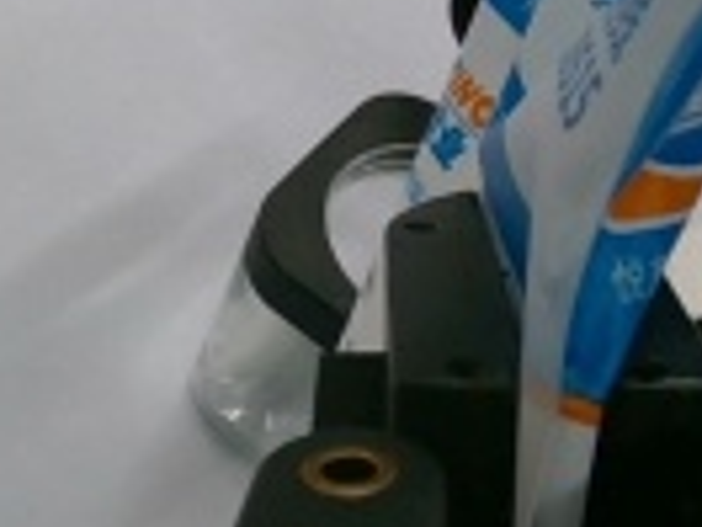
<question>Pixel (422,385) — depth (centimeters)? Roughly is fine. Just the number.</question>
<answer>8</answer>
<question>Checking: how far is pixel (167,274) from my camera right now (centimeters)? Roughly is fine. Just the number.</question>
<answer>34</answer>
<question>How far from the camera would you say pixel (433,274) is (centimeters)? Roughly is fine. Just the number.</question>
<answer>10</answer>
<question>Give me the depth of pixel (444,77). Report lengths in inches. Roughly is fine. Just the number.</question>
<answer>17</answer>
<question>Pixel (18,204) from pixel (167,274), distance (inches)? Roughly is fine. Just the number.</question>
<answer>2</answer>
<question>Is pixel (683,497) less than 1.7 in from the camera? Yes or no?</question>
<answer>No</answer>
